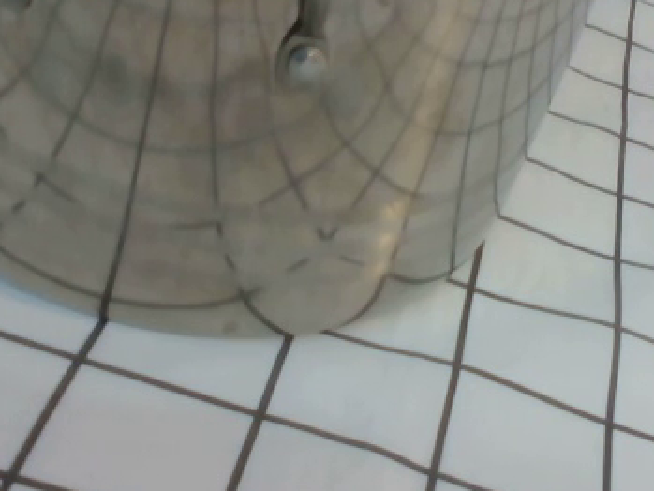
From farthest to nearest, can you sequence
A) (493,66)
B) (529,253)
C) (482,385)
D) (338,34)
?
(529,253)
(482,385)
(493,66)
(338,34)

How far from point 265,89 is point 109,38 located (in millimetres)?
33

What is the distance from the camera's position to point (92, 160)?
0.878 feet

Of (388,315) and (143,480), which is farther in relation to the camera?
(388,315)

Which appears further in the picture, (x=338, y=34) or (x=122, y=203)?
(x=122, y=203)

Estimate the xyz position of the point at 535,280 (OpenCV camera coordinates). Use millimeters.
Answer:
(67, 11, 361)

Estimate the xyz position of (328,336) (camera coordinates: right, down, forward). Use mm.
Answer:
(0, 26, 320)

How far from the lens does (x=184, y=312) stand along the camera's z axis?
30.1 centimetres

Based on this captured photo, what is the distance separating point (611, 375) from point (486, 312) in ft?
0.139

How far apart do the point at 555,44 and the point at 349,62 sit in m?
0.071

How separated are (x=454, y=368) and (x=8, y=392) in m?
0.121

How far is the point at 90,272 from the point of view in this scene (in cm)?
29.4

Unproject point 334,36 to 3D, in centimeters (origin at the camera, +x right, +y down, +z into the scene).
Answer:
(0.2, -4.4, 24.1)

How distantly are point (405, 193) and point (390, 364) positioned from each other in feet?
0.172

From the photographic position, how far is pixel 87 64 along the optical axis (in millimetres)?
248

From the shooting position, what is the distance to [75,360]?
0.292 m

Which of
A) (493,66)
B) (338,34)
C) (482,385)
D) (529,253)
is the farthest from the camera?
(529,253)

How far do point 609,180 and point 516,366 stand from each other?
0.113 m

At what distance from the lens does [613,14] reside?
0.508 metres

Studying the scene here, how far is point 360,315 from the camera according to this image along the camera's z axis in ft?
1.069

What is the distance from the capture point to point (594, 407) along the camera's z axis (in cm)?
32.6

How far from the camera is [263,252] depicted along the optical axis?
0.948 ft
